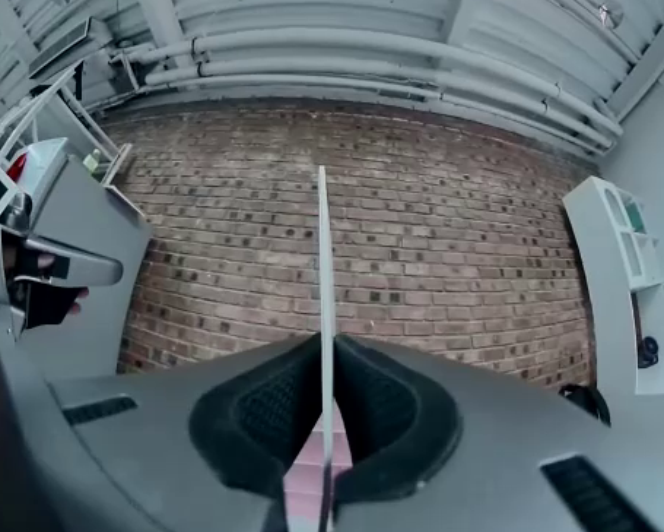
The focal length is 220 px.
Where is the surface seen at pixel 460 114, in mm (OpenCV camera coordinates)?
(926, -1033, 1188)

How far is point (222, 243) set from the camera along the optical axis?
0.895 meters

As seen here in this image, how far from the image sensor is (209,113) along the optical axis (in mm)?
1137

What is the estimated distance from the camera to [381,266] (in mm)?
893

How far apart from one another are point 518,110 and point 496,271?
1.255m

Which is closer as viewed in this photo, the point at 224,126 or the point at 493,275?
the point at 493,275

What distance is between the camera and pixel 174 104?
1.175m

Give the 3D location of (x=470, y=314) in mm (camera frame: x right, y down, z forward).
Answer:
(576, 222, 845)

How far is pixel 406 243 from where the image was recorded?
92.3 cm

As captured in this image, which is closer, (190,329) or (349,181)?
(190,329)

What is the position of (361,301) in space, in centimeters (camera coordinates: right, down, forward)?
(11.2, 13.9, 85.3)

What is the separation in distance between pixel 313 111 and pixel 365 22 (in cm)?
75.3

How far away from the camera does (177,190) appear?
0.962 meters

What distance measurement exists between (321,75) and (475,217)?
119.5cm

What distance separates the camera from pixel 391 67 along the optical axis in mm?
913

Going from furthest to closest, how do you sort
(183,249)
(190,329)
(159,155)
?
(159,155), (183,249), (190,329)

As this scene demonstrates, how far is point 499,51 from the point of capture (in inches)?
34.13

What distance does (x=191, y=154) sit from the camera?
1032 mm

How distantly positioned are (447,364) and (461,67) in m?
1.729

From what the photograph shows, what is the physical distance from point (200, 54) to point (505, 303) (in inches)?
86.52

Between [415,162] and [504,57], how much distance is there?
122.9 centimetres

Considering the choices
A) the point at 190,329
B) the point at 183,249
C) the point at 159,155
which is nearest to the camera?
the point at 190,329

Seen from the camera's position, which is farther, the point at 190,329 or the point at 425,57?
the point at 425,57
